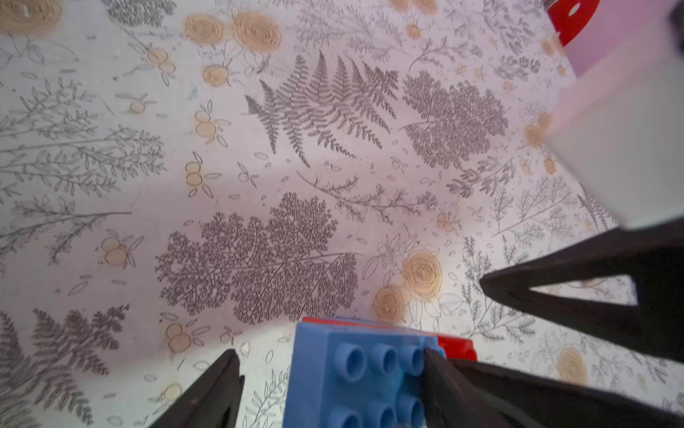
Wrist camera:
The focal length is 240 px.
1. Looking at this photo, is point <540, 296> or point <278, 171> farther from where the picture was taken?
Point <278, 171> is farther.
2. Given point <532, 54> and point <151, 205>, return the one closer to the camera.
Point <151, 205>, it seems.
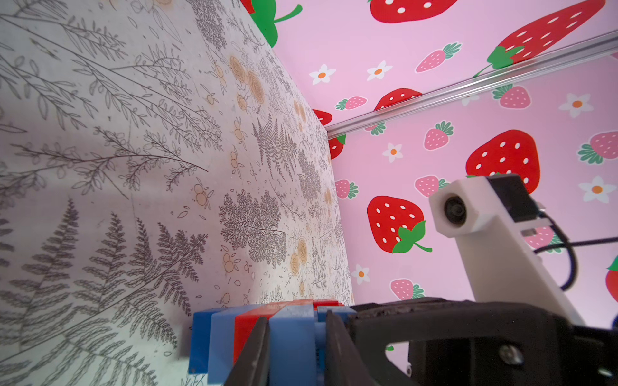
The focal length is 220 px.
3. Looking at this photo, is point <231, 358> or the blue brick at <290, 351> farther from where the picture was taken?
Point <231, 358> is farther.
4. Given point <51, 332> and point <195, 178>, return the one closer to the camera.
Point <51, 332>, it seems.
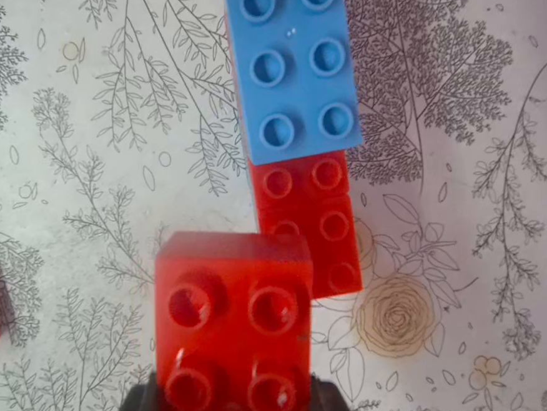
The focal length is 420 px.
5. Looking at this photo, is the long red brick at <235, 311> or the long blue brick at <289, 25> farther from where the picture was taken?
The long blue brick is farther.
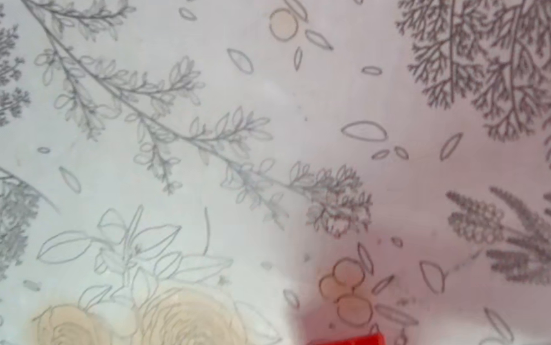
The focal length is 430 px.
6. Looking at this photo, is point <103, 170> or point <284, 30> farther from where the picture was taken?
Point <103, 170> is farther.
